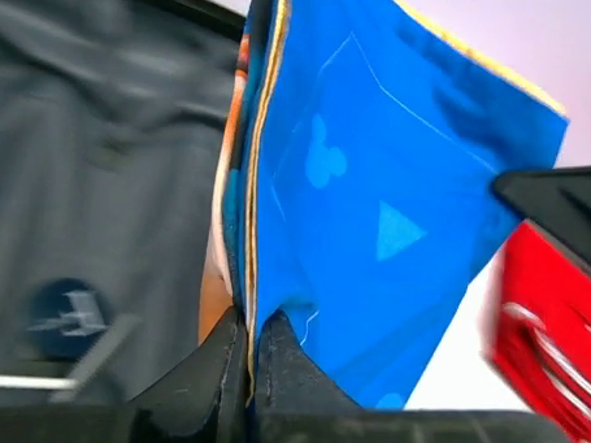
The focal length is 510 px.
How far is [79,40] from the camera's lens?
0.47 metres

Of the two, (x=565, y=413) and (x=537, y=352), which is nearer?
(x=565, y=413)

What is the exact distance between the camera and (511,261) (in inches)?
26.05

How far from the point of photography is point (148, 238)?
469 millimetres

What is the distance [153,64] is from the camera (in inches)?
19.43

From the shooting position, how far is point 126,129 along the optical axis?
19.26 inches

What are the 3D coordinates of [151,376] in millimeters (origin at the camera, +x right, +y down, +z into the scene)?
(-123, 132, 420)

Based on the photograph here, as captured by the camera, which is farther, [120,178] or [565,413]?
[120,178]

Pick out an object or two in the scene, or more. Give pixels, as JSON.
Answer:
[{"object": "folded blue cloth", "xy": [379, 200]}]

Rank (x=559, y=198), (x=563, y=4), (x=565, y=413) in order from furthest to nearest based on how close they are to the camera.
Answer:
(x=563, y=4) → (x=559, y=198) → (x=565, y=413)

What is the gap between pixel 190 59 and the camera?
50.5cm

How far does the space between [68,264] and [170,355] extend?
11.9 cm

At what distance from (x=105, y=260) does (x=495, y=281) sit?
471mm

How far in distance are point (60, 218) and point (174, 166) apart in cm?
11.9

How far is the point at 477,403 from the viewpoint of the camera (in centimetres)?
8.0

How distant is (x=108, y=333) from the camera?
0.12 meters

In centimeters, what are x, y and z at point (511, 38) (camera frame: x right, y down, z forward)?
(25.2, -21.3, 61.6)

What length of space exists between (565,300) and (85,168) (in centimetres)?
61.0
